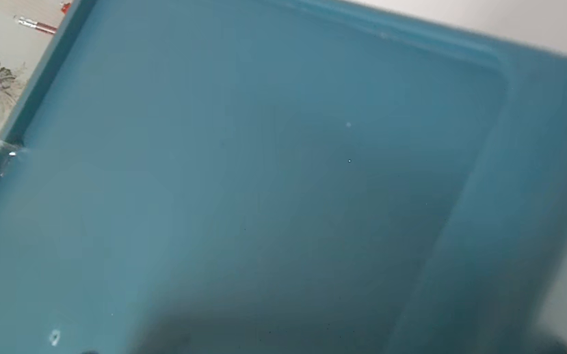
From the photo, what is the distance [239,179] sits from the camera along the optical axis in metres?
0.109

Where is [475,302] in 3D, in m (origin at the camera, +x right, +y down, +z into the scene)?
(0.029, 0.017, 0.068)

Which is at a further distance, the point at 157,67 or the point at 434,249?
the point at 157,67

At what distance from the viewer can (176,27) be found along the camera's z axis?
0.480ft

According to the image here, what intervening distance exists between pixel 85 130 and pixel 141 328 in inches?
3.04

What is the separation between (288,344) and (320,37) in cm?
6.1

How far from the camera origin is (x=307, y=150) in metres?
0.099

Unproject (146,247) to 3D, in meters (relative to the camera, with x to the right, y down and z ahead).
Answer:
(-0.034, 0.016, 0.123)

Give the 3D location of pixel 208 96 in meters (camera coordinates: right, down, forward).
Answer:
(-0.020, -0.021, 0.126)

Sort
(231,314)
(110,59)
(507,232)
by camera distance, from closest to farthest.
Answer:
(507,232), (231,314), (110,59)

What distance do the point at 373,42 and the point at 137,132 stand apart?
0.262 feet

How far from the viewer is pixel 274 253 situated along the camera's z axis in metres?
0.097

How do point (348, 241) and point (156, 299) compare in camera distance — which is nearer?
point (348, 241)

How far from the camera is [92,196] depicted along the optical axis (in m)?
0.148

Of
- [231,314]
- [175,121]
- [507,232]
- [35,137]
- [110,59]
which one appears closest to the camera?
[507,232]

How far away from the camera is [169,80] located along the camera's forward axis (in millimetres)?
140

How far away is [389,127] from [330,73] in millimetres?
21

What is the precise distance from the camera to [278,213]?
0.326ft

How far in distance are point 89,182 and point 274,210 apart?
0.257 ft

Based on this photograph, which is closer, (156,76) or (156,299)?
(156,299)

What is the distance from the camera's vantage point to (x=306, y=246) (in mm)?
93

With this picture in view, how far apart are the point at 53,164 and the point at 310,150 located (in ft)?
0.377

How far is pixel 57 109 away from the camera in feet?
0.603
